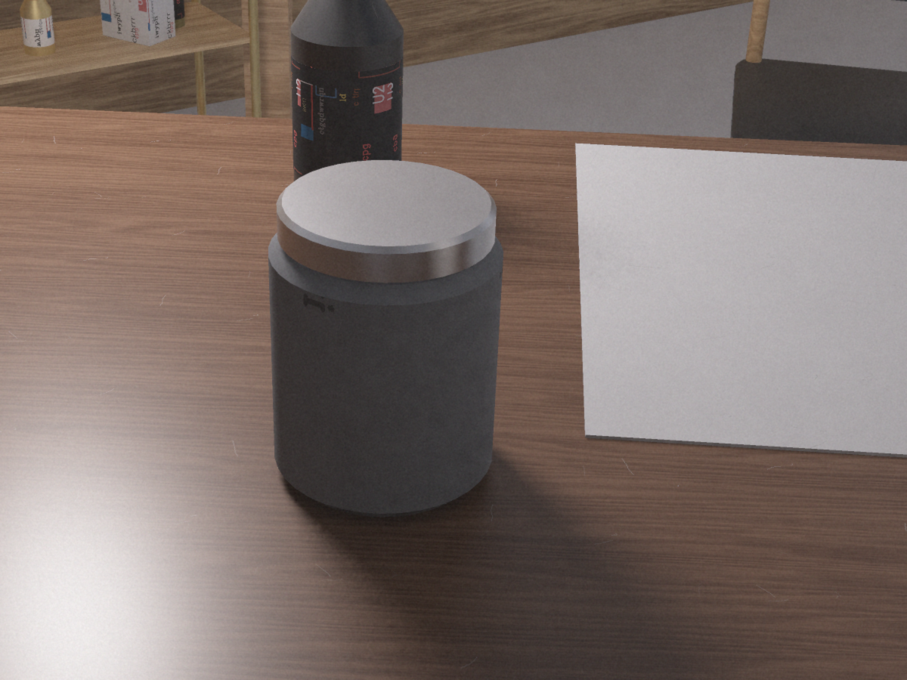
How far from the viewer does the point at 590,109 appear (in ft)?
11.922

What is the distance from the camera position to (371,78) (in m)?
0.762

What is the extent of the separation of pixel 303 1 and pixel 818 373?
10.215 feet

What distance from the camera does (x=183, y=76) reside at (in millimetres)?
3507

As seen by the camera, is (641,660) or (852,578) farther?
(852,578)

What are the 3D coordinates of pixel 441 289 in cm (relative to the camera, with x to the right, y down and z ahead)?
(-0.4, -1.8, 51.1)

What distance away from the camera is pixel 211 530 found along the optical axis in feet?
1.790

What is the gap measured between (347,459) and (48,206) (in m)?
0.330

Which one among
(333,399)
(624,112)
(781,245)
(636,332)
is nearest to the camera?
(333,399)

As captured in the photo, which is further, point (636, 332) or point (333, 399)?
point (636, 332)

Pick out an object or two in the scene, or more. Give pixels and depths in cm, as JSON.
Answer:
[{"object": "jar", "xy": [384, 335], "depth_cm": 51.0}]

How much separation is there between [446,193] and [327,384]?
3.27 inches

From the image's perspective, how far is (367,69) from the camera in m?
0.759

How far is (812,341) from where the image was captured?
0.684m

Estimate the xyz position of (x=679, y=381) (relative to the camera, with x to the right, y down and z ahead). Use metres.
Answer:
(0.100, 0.019, 0.648)

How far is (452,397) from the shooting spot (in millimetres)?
533

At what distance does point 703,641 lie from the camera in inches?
19.72

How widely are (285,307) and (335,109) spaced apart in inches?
10.46
